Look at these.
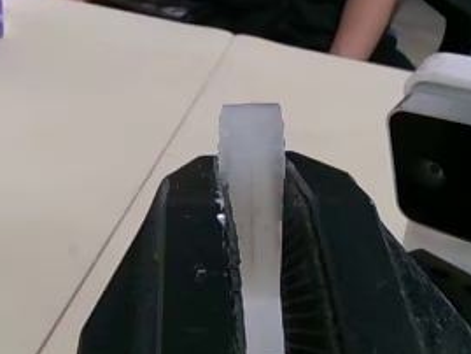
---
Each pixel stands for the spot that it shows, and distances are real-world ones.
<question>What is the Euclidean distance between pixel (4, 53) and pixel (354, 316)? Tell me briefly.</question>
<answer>Just about 590 millimeters.</answer>
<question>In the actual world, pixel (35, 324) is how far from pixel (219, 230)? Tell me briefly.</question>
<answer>About 305 millimeters apart.</answer>
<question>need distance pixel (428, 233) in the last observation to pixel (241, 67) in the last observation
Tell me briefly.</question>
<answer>Best guess: 455 millimeters.</answer>
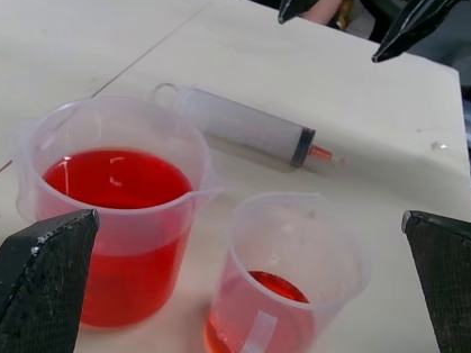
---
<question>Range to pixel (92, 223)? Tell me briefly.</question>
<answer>It's about 100 millimeters away.</answer>
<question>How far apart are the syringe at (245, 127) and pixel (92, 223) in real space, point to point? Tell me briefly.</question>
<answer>I'd say 316 millimeters.</answer>
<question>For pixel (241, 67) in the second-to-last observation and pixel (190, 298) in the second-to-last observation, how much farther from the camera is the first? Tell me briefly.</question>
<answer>Roughly 575 millimeters.</answer>
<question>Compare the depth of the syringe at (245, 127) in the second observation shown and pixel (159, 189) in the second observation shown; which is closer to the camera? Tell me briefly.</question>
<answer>Going with pixel (159, 189) in the second observation shown.</answer>
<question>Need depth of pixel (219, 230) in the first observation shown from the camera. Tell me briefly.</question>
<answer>76 millimeters or so.</answer>
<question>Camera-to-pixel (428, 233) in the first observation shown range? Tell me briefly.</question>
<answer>Somewhere near 205 millimeters.</answer>
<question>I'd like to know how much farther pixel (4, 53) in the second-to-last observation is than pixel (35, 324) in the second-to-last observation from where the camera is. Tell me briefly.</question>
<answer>244 millimeters, approximately.</answer>
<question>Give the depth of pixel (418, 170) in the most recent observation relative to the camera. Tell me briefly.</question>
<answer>I'd estimate 446 millimeters.</answer>
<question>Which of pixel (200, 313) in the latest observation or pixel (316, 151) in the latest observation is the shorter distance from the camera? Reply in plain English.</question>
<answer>Pixel (200, 313) in the latest observation, by the look of it.</answer>
